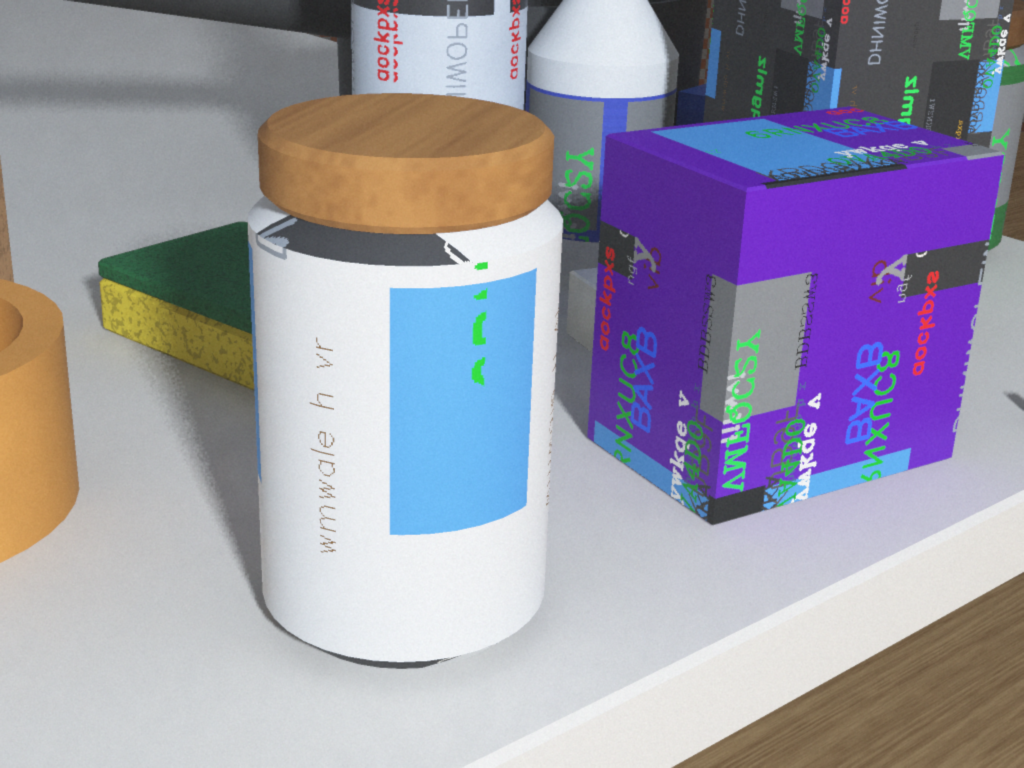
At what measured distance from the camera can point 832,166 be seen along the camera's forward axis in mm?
370

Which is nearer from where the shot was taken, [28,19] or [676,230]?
[676,230]

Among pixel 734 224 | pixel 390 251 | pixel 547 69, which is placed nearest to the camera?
pixel 390 251

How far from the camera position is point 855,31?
17.05 inches

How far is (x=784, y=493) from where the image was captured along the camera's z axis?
1.294 feet

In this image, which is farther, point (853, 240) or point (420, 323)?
point (853, 240)

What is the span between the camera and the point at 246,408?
1.456ft

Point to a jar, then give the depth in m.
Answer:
(404, 372), 0.285 m

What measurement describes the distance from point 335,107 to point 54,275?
275mm

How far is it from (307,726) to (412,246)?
103 millimetres

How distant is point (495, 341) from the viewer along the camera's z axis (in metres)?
0.290

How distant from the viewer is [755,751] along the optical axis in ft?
4.152

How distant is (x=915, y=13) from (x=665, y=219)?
12.4 cm

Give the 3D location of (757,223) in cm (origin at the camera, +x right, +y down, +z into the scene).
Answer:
(6.0, -3.9, 35.3)

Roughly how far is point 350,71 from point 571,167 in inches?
5.45

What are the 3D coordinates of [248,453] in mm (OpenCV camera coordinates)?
(-76, 20, 416)

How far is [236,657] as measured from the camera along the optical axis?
32.2 cm

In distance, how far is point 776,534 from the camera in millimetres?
382
